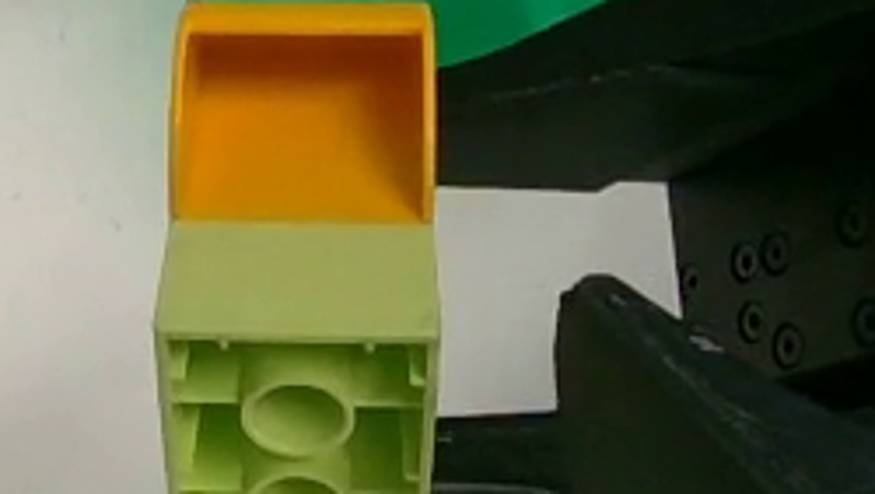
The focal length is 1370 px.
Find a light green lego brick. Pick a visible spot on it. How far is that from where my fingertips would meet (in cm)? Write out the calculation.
Where the fingertips would meet: pixel (205, 299), depth ≈ 14.9 cm
Light green lego brick: pixel (295, 331), depth ≈ 14.5 cm
Ahead = object depth - fingertip depth = 14.5 - 14.9 = -0.4 cm
Right of the fingertips ≈ 1.0 cm
Down from the fingertips ≈ 0.3 cm
Straight-line distance = √(ahead² + right² + down²) = √((-0.4)² + 1.0² + 0.3²) = 1.1 cm
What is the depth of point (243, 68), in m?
0.168
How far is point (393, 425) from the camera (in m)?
0.160
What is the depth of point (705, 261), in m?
0.228
